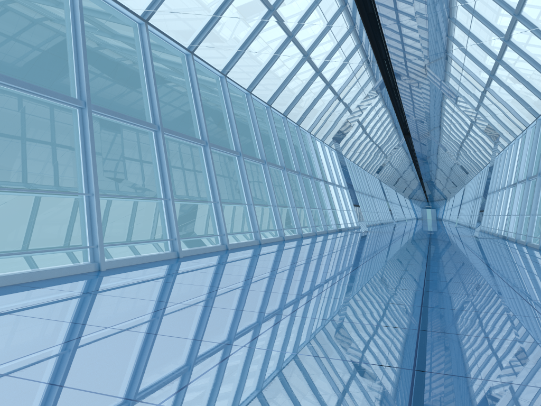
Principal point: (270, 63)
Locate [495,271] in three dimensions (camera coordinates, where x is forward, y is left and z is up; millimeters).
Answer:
(7102, -3577, -3299)

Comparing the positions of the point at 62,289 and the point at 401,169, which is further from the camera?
the point at 401,169

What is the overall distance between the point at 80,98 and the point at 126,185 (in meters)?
36.2

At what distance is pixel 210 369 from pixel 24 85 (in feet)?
14.9

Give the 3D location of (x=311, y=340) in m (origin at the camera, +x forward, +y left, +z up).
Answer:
(2.96, -0.27, -1.83)

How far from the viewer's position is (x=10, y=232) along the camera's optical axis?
145 feet

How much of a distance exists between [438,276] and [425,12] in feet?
12.4

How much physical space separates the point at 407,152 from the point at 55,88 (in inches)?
1586

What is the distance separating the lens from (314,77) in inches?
425

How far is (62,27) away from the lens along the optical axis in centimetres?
5065

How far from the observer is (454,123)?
15505mm

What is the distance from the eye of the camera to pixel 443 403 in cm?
203

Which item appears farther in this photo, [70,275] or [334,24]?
[334,24]

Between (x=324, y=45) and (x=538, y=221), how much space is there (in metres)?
22.7

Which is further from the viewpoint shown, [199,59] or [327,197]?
[327,197]

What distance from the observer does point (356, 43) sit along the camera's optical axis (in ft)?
25.5

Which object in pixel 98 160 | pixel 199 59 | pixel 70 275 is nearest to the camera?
pixel 70 275

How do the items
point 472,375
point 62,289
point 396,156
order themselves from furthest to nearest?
point 396,156, point 62,289, point 472,375

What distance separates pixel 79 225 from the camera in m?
41.4

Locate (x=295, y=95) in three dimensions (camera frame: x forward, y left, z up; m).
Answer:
(13.50, -0.74, -0.96)

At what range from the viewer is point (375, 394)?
82.9 inches

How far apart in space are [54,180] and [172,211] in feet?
140

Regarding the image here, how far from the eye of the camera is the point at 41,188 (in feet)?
146
